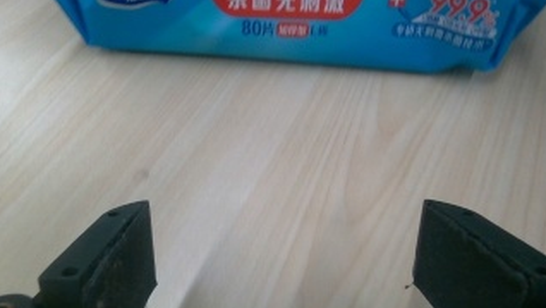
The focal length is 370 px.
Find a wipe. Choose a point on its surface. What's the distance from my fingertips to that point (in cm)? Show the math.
Where the fingertips would meet: at (281, 220), depth ≈ 11.2 cm
Wipe: at (418, 31), depth ≈ 15.2 cm
Forward = object depth - fingertip depth = 15.2 - 11.2 = 4.0 cm
Right of the fingertips ≈ 6.0 cm
Down from the fingertips ≈ -7.5 cm
Straight-line distance = √(forward² + right² + down²) = √(4.0² + 6.0² + (-7.5)²) = 10.4 cm
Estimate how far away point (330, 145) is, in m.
0.15
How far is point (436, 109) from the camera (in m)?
0.16
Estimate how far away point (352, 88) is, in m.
0.17
